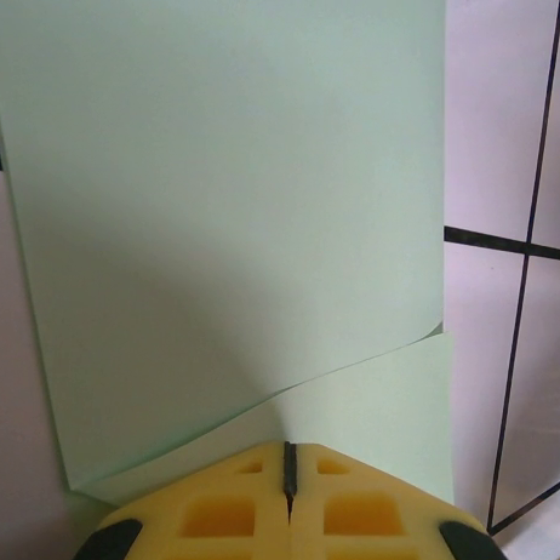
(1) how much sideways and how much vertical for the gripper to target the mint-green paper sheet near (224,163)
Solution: 1.1cm left / 5.6cm up.
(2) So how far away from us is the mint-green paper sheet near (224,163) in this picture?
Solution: 7.8cm.
